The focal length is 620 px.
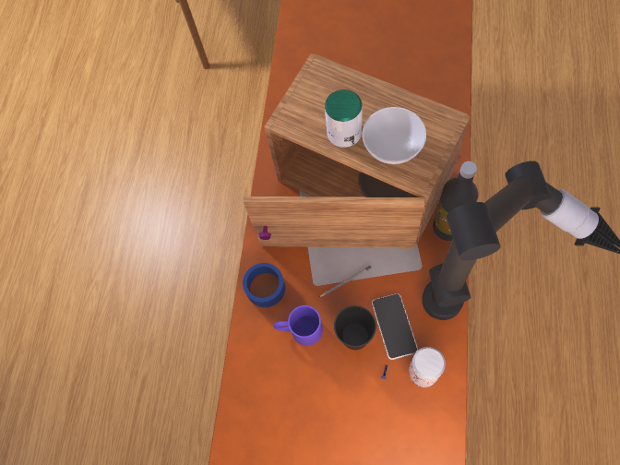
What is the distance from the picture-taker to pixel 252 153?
2370 millimetres

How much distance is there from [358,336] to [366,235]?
23.1 cm

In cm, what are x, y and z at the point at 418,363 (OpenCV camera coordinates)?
(22.2, 26.9, 127.9)

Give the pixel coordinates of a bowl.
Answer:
(394,135)

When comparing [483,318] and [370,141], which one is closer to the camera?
[370,141]

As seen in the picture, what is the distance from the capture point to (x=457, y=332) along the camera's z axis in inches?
55.87

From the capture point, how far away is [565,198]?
4.214 feet

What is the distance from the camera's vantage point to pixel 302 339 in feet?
4.490

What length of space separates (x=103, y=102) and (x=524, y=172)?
181.5cm

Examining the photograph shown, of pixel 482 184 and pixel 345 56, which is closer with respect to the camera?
pixel 345 56

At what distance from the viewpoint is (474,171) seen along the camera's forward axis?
1235 millimetres

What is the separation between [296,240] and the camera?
1481mm

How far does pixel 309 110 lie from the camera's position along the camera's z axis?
4.475 feet

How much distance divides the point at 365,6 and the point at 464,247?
1.021 metres

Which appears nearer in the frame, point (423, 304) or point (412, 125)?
point (412, 125)

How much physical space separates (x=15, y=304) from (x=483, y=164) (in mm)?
1755

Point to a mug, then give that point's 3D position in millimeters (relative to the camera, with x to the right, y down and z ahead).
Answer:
(303, 325), at (-16, 215, 1447)

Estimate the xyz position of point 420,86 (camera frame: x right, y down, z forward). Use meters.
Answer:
(0.295, -0.391, 1.674)

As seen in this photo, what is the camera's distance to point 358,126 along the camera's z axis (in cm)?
126.9

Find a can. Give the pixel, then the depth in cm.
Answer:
(343,118), 122.2 cm
